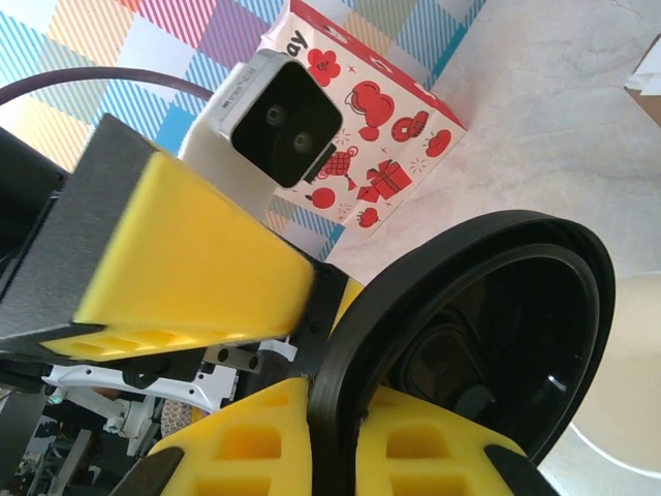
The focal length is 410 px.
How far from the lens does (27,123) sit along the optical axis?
1.925 feet

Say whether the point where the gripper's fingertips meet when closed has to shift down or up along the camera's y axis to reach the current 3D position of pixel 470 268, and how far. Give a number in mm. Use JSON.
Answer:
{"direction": "up", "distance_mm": 32}

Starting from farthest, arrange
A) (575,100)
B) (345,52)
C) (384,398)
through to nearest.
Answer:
(345,52) > (575,100) > (384,398)

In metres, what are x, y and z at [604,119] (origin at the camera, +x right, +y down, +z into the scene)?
(0.253, -0.118, 0.364)

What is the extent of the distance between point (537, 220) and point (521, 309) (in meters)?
0.041

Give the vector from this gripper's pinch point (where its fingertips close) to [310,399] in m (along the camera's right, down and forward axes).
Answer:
(-0.004, -0.009, -0.022)

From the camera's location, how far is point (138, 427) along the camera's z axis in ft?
4.108

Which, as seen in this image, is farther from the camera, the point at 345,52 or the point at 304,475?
the point at 345,52

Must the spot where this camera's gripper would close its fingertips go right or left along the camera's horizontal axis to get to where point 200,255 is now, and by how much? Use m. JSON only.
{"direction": "left", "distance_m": 0.026}

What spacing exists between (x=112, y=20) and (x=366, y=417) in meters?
0.671

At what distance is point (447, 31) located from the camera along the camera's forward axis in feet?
2.232

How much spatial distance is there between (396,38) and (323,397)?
2.331 feet

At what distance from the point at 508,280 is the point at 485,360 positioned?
1.03 inches

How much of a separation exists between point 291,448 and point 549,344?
85 millimetres

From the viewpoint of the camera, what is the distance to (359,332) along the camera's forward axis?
0.221ft

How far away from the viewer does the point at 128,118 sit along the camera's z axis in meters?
0.616

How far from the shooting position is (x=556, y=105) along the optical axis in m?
0.418

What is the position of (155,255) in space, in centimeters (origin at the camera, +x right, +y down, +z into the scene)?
(-3.2, 0.1, 7.6)

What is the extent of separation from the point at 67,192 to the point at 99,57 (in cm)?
61.3

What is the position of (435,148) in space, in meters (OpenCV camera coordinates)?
(0.146, -0.135, 0.540)

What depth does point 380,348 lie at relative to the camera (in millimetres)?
68

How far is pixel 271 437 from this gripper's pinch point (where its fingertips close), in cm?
2.7

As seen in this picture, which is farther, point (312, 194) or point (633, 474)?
point (312, 194)

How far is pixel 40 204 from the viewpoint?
16.8 centimetres

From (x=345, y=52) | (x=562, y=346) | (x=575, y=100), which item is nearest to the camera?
(x=562, y=346)

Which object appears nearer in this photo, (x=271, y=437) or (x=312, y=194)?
(x=271, y=437)

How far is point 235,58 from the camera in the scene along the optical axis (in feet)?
2.003
